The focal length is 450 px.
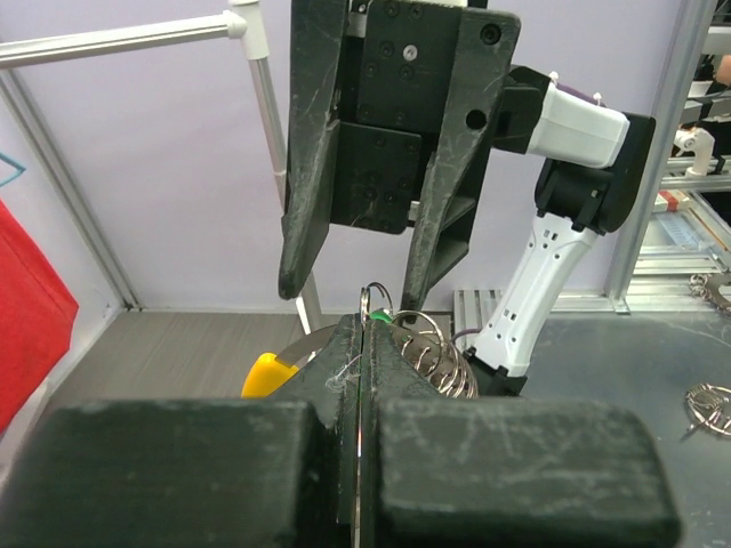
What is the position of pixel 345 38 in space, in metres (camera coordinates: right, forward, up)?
(-0.008, 0.177, 0.095)

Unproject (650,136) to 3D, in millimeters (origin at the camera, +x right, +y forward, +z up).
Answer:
(283, 440, 139)

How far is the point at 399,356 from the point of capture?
106mm

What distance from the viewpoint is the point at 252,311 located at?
913mm

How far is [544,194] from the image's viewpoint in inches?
19.84

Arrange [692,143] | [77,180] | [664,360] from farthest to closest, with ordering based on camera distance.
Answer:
[692,143], [77,180], [664,360]

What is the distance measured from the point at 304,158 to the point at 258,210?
681 millimetres

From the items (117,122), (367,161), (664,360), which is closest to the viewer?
(367,161)

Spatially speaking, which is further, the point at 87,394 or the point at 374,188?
the point at 87,394

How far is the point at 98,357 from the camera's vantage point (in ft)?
2.78

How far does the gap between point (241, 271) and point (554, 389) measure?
0.62 meters

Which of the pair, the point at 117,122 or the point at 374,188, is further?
the point at 117,122

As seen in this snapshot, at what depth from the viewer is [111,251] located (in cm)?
92.3

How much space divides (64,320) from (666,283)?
1025 millimetres

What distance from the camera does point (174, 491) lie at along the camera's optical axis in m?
0.03

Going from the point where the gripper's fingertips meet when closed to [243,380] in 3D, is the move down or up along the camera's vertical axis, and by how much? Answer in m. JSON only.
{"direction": "down", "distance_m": 0.165}

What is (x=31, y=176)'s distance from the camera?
0.77 meters

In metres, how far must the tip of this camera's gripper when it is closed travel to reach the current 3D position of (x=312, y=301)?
0.51

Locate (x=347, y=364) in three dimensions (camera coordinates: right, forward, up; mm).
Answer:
(-4, 100, -20)

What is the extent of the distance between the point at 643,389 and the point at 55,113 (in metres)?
1.05

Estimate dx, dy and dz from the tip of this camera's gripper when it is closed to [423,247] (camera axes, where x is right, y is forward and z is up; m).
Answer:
(0.022, 0.004, 0.027)

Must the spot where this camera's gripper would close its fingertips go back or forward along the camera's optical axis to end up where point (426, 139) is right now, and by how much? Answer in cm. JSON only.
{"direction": "forward", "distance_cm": 4.9}

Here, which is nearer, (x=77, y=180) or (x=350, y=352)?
(x=350, y=352)

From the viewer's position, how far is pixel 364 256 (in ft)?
2.78

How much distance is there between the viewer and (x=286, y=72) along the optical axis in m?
0.66

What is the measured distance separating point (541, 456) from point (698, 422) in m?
0.75

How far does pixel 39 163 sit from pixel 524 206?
85.2cm
